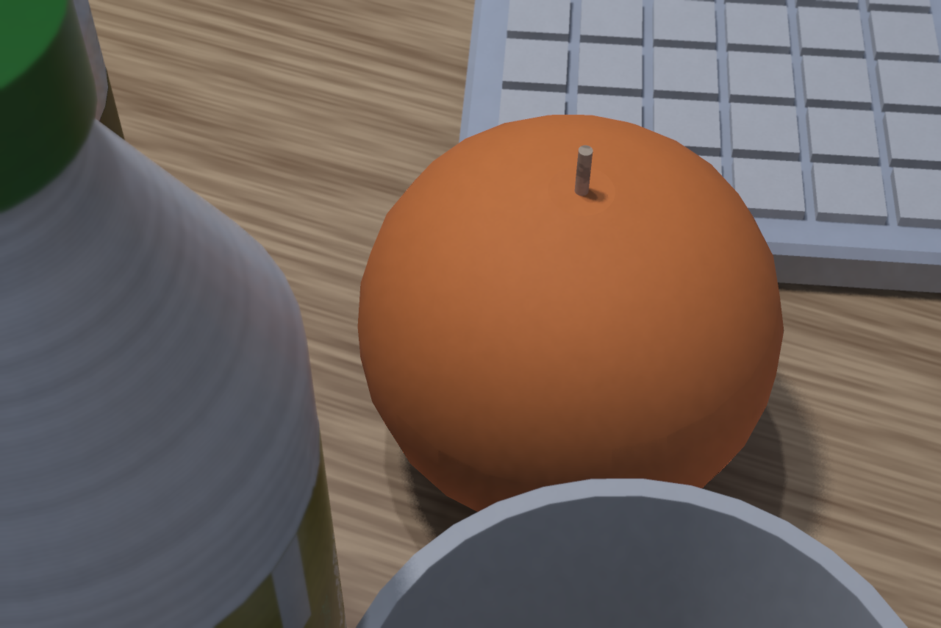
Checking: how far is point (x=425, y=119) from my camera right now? It's about 37.5 cm away.
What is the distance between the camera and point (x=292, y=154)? Maybe 36.7 cm.
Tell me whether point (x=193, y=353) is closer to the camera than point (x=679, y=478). Yes.
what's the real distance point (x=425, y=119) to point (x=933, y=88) About 12.9 cm, straight-line.
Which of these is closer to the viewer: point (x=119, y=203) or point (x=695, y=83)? Point (x=119, y=203), I think.
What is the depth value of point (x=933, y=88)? Looks like 35.9 cm.
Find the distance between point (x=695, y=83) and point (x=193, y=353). I'd say 23.3 cm.
